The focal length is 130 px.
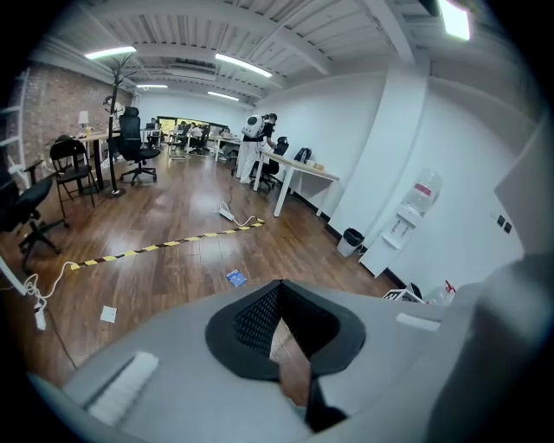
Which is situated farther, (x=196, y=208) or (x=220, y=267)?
(x=196, y=208)

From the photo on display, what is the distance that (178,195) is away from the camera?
4.838ft

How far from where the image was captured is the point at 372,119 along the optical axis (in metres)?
1.347

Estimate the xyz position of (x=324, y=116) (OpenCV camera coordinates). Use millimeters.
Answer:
(865, -1920, 2036)

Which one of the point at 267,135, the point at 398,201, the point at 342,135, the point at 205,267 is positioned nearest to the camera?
the point at 205,267

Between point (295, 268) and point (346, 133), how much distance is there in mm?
2119

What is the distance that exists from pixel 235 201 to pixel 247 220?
48.1cm

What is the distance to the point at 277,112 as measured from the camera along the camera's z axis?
3272 mm

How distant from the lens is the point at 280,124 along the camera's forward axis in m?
3.203

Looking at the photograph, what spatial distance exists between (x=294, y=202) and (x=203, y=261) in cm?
198.4

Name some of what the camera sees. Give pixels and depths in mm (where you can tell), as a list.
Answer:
- blue packet (235, 278): 851 mm
- white paper square (108, 314)

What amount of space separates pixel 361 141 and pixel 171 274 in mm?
2590

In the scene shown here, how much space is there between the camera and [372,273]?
4.254ft

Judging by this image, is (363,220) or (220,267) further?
(363,220)

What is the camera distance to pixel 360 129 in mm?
1536

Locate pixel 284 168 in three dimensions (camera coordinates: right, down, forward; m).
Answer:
(0.150, -1.237, 3.150)

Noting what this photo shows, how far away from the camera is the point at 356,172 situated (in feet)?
4.941

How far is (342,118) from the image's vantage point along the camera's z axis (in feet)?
5.723
